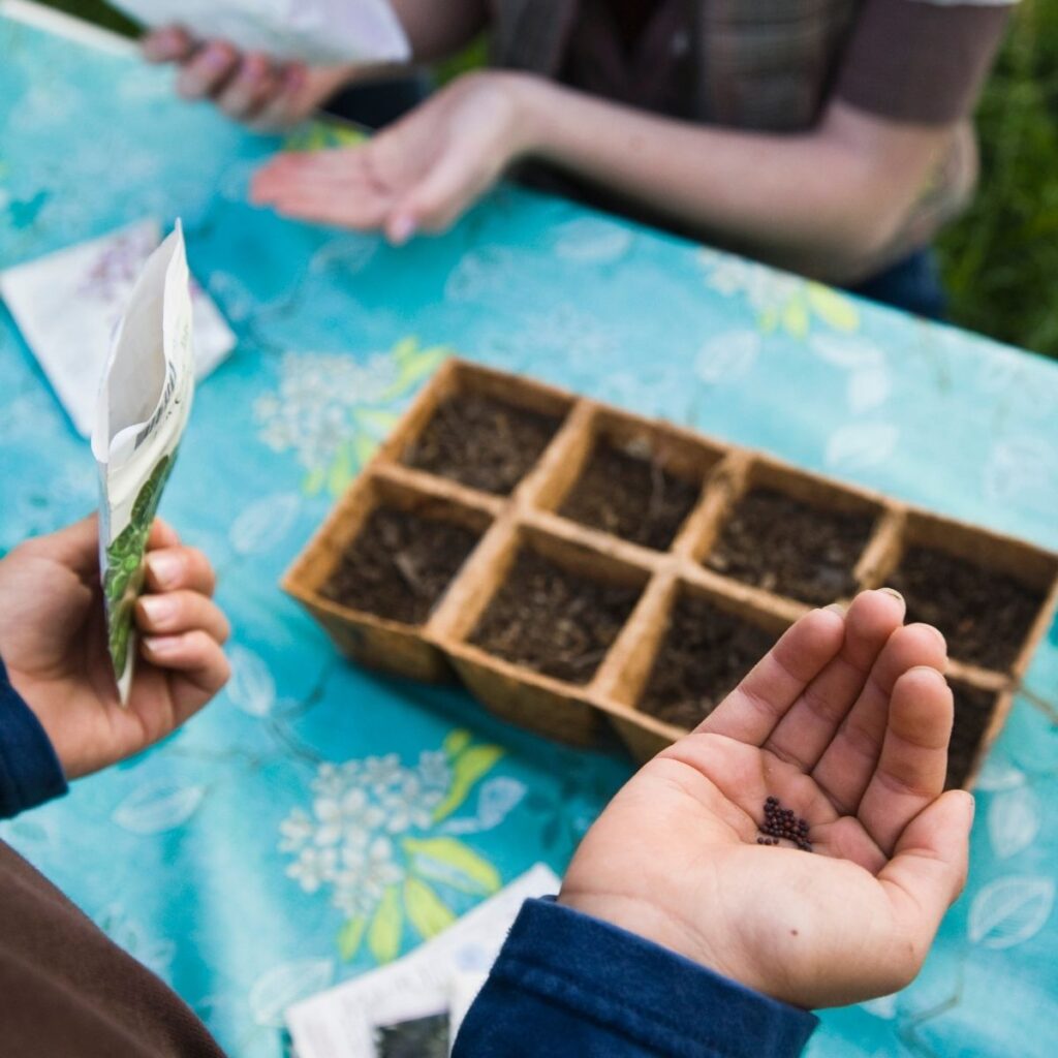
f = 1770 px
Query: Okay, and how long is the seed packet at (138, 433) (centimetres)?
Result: Approx. 14.0 cm.
